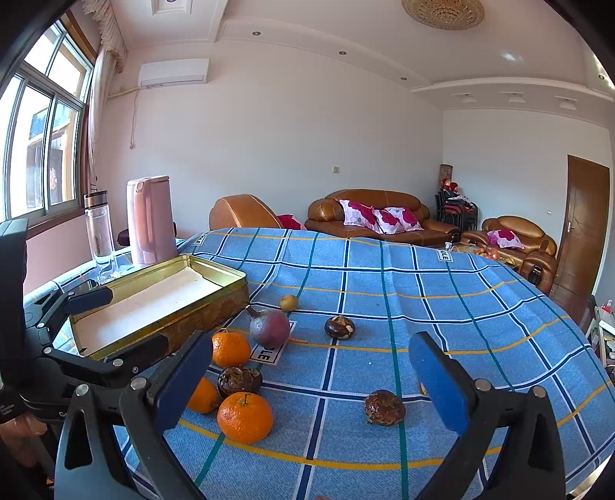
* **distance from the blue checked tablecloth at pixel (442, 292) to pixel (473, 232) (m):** 3.3
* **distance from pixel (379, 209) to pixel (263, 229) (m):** 2.7
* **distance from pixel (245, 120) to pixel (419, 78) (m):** 2.8
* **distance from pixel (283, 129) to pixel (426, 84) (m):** 2.6
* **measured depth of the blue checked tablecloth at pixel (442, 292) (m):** 0.4
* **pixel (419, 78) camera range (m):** 2.6
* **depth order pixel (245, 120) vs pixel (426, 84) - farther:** pixel (426, 84)
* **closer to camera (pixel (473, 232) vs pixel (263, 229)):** pixel (263, 229)
